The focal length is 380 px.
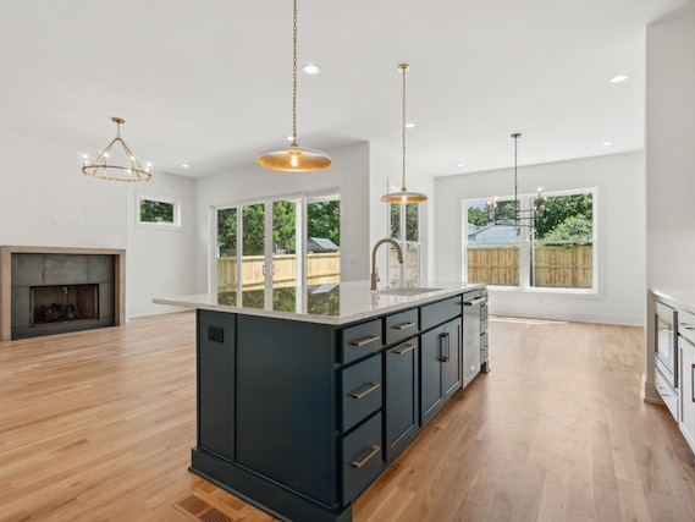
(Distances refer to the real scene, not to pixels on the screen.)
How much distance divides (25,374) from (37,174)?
11.1ft

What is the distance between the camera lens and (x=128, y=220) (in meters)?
6.83

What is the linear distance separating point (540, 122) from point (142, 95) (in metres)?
4.85

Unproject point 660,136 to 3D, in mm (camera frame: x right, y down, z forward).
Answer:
(2370, -947, 3001)

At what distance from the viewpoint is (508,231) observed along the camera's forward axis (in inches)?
299

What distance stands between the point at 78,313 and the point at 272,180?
12.9 ft

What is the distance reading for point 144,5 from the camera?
266cm

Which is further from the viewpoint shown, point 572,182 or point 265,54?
point 572,182

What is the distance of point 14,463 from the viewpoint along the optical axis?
6.45 feet

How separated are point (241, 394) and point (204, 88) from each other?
343 cm

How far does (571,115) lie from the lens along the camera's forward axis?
15.8 feet

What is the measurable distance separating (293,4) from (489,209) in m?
6.00

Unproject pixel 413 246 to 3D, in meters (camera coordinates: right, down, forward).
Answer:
(1.27, -0.28, 7.44)

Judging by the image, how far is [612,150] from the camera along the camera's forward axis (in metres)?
6.33

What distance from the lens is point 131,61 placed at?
338 centimetres

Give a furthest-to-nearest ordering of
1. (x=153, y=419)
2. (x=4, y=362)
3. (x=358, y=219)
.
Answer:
(x=358, y=219) → (x=4, y=362) → (x=153, y=419)

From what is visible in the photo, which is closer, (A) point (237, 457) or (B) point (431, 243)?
(A) point (237, 457)

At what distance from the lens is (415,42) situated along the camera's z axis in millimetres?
3200

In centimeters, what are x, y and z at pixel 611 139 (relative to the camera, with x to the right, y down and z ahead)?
(385, -177, 574)

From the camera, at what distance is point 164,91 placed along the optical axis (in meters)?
3.99

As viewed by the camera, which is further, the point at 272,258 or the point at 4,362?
the point at 272,258

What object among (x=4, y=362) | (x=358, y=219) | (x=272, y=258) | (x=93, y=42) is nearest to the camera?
(x=93, y=42)

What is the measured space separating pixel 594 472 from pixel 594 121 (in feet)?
14.9
